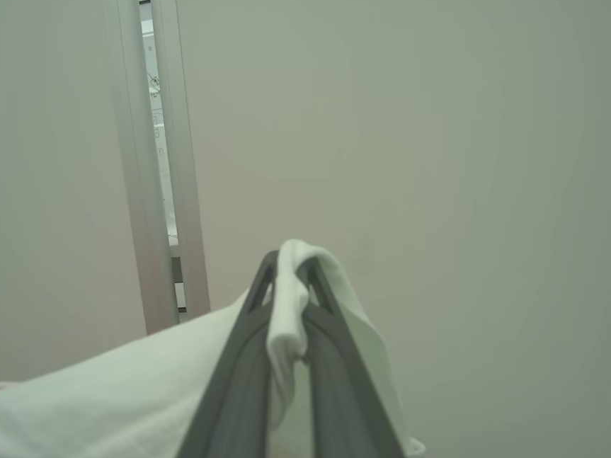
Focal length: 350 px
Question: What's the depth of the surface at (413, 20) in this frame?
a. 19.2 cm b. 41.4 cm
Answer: b

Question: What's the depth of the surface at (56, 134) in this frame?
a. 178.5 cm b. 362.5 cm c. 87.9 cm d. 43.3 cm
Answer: d

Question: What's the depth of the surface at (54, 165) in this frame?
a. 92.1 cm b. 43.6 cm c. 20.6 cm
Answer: b

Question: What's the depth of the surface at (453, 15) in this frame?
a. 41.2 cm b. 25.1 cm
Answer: a

